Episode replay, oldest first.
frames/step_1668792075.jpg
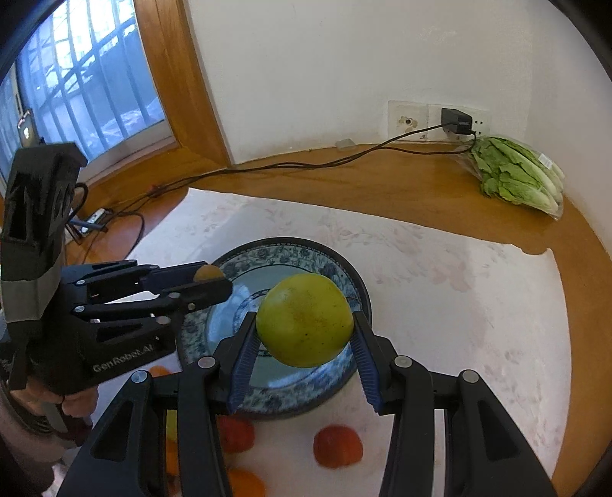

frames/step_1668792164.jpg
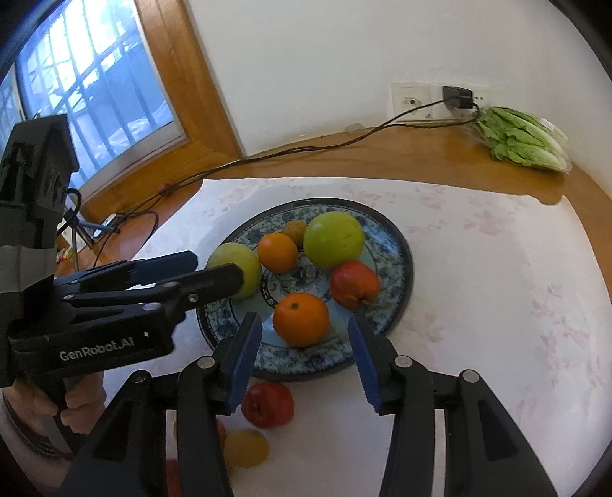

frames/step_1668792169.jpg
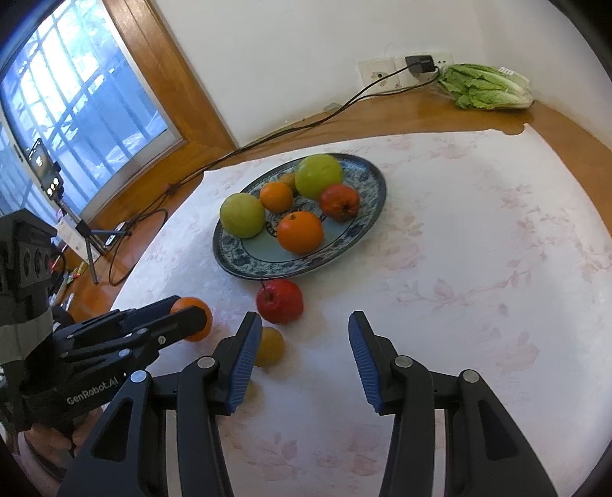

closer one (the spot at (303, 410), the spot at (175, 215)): the spot at (303, 410)
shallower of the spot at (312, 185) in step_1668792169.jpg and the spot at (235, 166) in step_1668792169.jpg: the spot at (312, 185) in step_1668792169.jpg
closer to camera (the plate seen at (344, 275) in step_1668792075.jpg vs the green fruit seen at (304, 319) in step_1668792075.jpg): the green fruit
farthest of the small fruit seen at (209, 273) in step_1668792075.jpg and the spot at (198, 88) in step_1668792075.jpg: the spot at (198, 88) in step_1668792075.jpg
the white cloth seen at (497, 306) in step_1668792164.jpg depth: 130 mm
